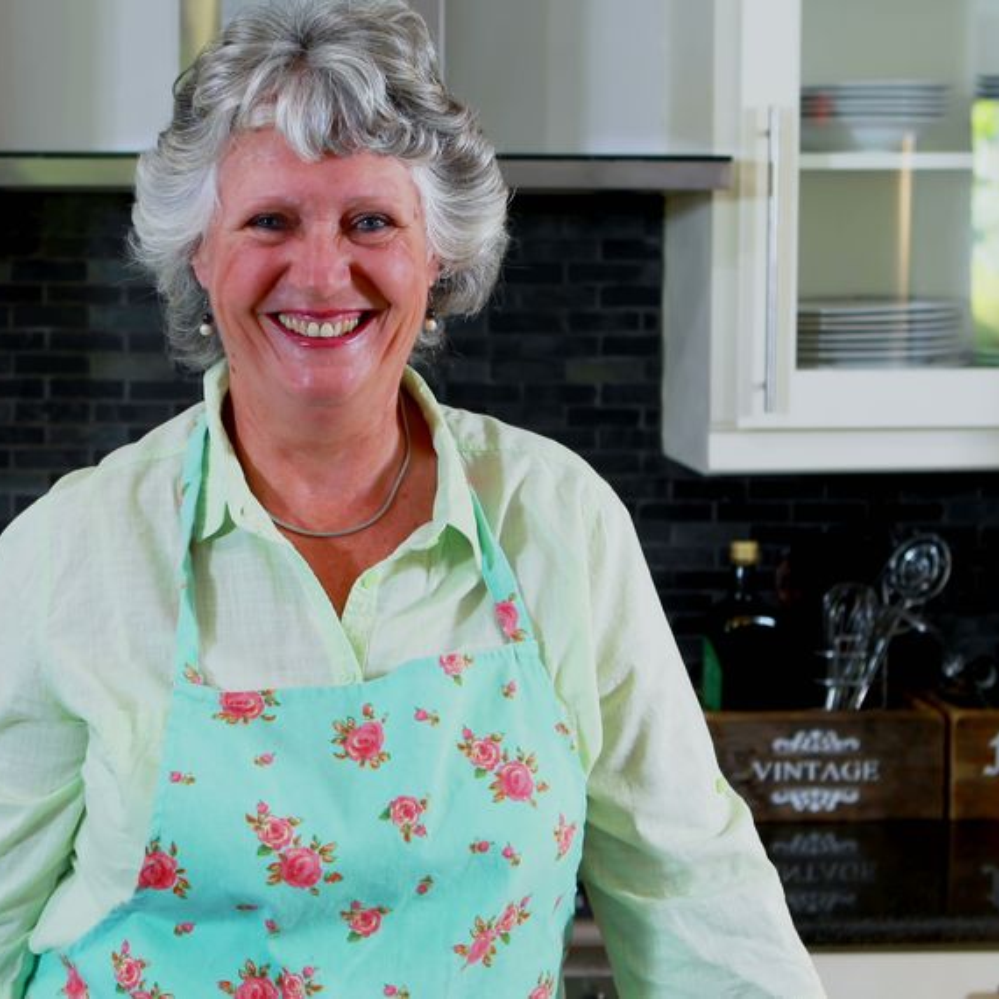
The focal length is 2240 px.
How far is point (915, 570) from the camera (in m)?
2.92
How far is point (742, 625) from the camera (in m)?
2.86
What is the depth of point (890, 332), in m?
2.67
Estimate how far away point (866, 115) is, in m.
2.65
